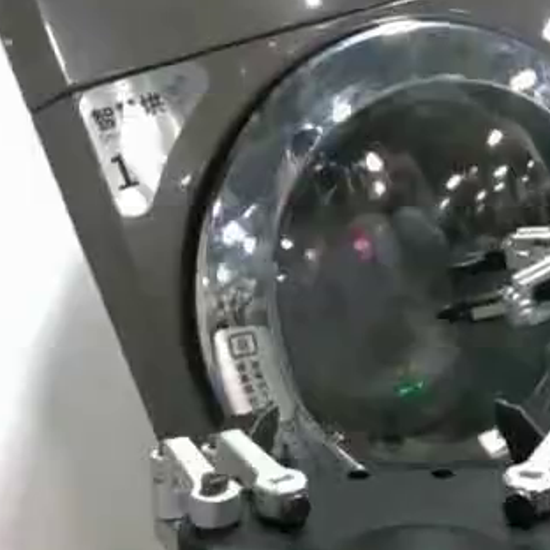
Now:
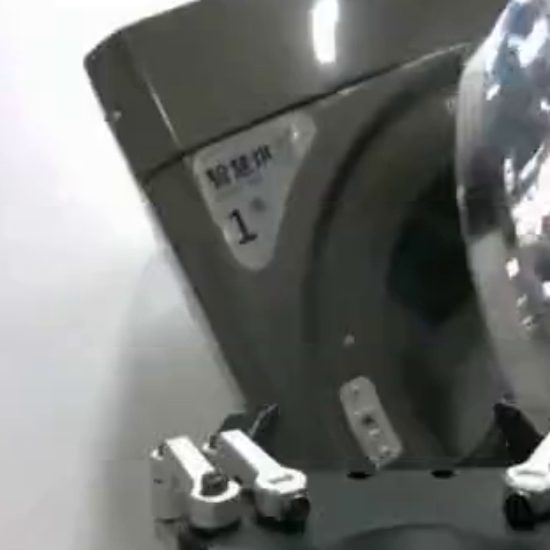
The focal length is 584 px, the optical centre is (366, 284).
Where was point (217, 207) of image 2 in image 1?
[102, 149]
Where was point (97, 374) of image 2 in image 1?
[40, 285]
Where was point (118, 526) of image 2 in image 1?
[50, 430]
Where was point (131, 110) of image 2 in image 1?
[24, 39]
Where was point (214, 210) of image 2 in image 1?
[99, 152]
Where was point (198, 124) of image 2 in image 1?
[91, 61]
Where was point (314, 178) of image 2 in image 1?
[204, 131]
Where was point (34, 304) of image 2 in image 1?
out of view
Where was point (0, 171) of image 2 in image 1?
out of view
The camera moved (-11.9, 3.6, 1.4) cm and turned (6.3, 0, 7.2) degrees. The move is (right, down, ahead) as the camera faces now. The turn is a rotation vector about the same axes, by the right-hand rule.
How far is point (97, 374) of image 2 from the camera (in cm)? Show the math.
Match in image 1: (40, 285)
Lens distortion: small
Corrected for the turn = (40, 285) rotated by (-6.3, 0, -7.2) degrees = (43, 391)
Parallax in x = 43 - 97 = -54 px
Pixels from centre = 43 - 366 = -323 px
Depth = (focal length * move right - pixels from centre * move ahead) / parallax = (584 * (-11.9) - (-323) * 1.4) / (-54) = (-6949.6 - (-452.2)) / (-54) = -6497.4 / (-54) = 120.3 cm
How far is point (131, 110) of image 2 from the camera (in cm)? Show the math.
Match in image 1: (24, 39)
Lens distortion: small
Corrected for the turn = (24, 39) rotated by (-6.3, 0, -7.2) degrees = (13, 154)
Parallax in x = 13 - 131 = -118 px
Pixels from centre = 13 - 366 = -353 px
Depth = (focal length * move right - pixels from centre * move ahead) / parallax = (584 * (-11.9) - (-353) * 1.4) / (-118) = (-6949.6 - (-494.2)) / (-118) = -6455.4 / (-118) = 54.7 cm
